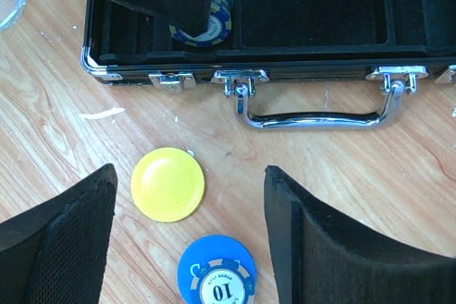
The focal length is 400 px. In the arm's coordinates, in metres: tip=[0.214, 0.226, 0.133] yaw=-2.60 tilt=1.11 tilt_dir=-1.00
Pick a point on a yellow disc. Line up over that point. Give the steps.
Yellow disc: pixel (168, 180)
Where the gripper would land: (212, 196)
Gap right in the image ≈ -0.029 m
Gap up in the image ≈ 0.010 m
Image right, in the arm's axes = (cos(yaw), sin(yaw)) = (cos(-2.60), sin(-2.60)) = (-0.857, -0.516)
Image up, in the arm's axes = (-sin(yaw), cos(yaw)) = (0.516, -0.857)
Move = gap right × image right + gap up × image up = -0.029 × (-0.857, -0.516) + 0.010 × (0.516, -0.857) = (0.030, 0.006) m
Target = tip + move = (0.214, 0.226) + (0.030, 0.006) = (0.244, 0.232) m
Distance to move = √(0.030² + 0.006²) = 0.031 m
Already lined up (within 0.02 m)? 0.031 ≥ 0.02, so no
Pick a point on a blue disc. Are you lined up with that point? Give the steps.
Blue disc: pixel (215, 246)
Where the gripper would land: (212, 196)
Gap right in the image ≈ 0.002 m
Gap up in the image ≈ -0.032 m
Image right, in the arm's axes = (cos(yaw), sin(yaw)) = (cos(-2.60), sin(-2.60)) = (-0.857, -0.516)
Image up, in the arm's axes = (-sin(yaw), cos(yaw)) = (0.516, -0.857)
Move = gap right × image right + gap up × image up = 0.002 × (-0.857, -0.516) + (-0.032) × (0.516, -0.857) = (-0.018, 0.026) m
Target = tip + move = (0.214, 0.226) + (-0.018, 0.026) = (0.196, 0.252) m
Distance to move = √((-0.018)² + 0.026²) = 0.032 m
Lined up (within 0.02 m)? 0.032 ≥ 0.02, so no
